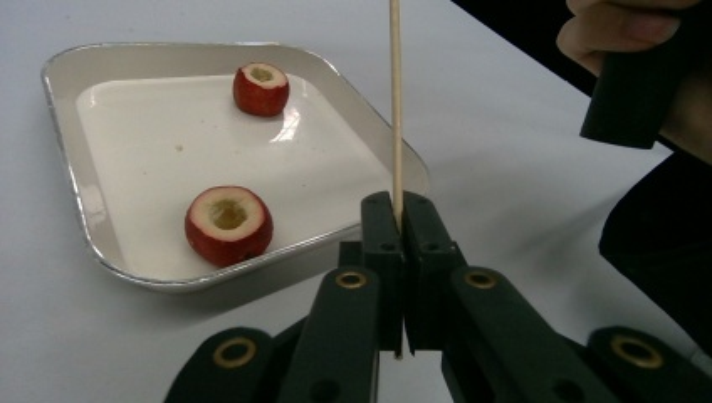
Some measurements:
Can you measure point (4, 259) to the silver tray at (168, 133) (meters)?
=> About 0.082 m, straight-line.
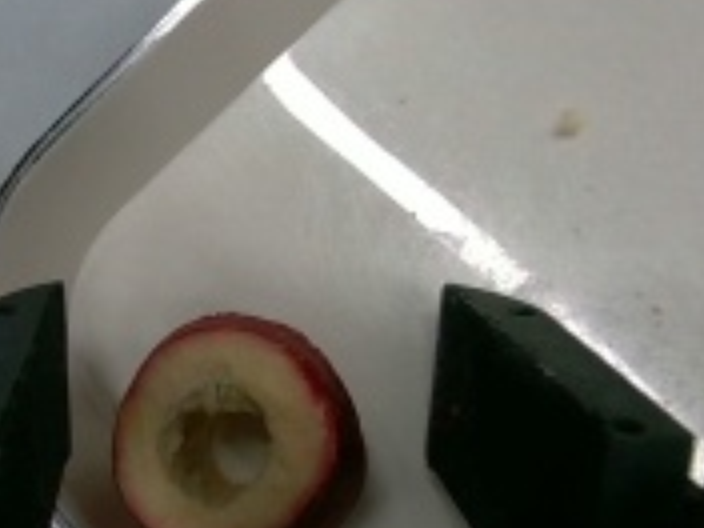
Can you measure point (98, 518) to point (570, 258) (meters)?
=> About 0.072 m, straight-line.
